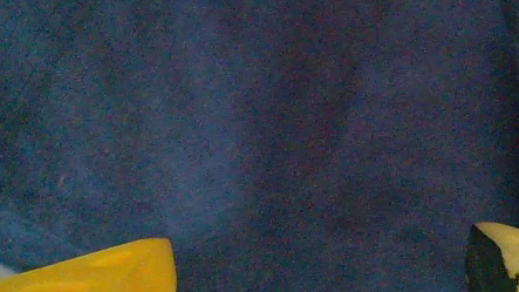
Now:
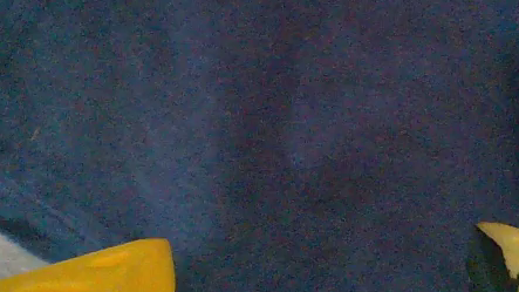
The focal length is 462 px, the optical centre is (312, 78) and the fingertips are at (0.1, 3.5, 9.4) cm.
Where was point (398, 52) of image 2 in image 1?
[406, 64]
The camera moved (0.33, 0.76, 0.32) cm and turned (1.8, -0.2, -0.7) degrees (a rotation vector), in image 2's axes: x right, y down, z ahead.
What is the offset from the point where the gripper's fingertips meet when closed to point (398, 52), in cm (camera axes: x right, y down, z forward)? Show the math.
Same point in image 1: (406, 64)
Lens distortion: small
With the camera's turn undone = (406, 64) rotated by (-1.8, 0.2, 0.7) degrees = (408, 80)
Parallax in y = 80 − 52 = 28 px
Pixels from centre = 80 − 78 = 2 px
Depth = (focal length × move down − pixels from centre × move ahead) ÷ parallax = (462 × 0.76 − 2 × 0.32) ÷ 28 = (351.12 − 0.64) ÷ 28 = 350.48 ÷ 28 = 12.5 cm
Right of the camera = (x − centre x) × depth ÷ focal length = (398 − 312) × 12.5 ÷ 462 = 2.3 cm
Down from the camera = (y − centre y) × depth ÷ focal length = (52 − 78) × 12.5 ÷ 462 = -0.7 cm
Offset = (right, down, depth) − fingertips = (2.3, -0.7, 12.5) − (0.1, 3.5, 9.4) = (2.2, -4.2, 3.1) cm
If I closed now, would that point be between the fingertips? no
